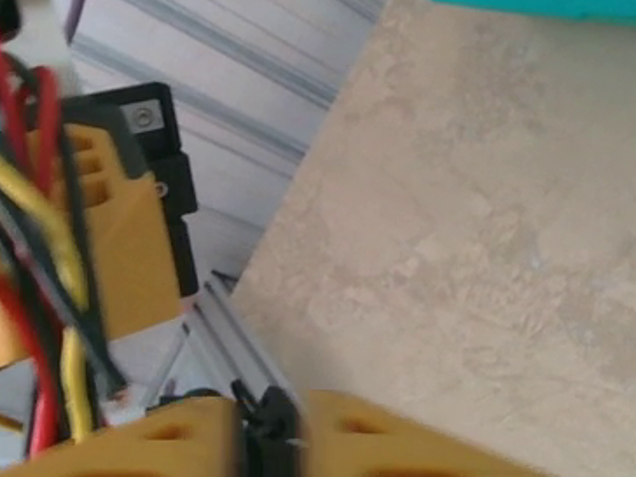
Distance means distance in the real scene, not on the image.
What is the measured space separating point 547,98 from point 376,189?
0.594 ft

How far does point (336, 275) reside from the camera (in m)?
0.65

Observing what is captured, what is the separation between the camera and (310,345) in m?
0.65

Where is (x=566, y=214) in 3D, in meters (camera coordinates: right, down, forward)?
(0.166, -0.017, 0.476)

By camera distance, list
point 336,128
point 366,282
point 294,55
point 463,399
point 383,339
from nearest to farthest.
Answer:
point 463,399 → point 383,339 → point 366,282 → point 336,128 → point 294,55

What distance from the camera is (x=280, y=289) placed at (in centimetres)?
71.6

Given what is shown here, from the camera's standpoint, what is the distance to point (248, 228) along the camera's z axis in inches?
33.11

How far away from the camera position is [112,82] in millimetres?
698

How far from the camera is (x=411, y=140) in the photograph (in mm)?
624

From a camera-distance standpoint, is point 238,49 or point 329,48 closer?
point 238,49

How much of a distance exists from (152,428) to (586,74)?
48.6cm

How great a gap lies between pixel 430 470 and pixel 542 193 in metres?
0.45

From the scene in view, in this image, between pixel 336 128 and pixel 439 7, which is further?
pixel 336 128

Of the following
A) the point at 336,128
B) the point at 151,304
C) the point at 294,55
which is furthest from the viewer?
the point at 294,55

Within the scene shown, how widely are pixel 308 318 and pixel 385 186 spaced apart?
0.477ft

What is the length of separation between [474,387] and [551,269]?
9.6cm

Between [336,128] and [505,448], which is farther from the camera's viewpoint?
[336,128]

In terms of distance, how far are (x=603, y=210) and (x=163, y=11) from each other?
0.47m

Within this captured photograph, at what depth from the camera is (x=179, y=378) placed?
82.3cm

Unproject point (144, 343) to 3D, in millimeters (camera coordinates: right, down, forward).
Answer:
(-213, 127, 840)

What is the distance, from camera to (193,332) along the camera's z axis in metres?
0.83

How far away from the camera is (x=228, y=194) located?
811 mm

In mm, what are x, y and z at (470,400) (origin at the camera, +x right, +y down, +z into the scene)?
(104, 110, 493)
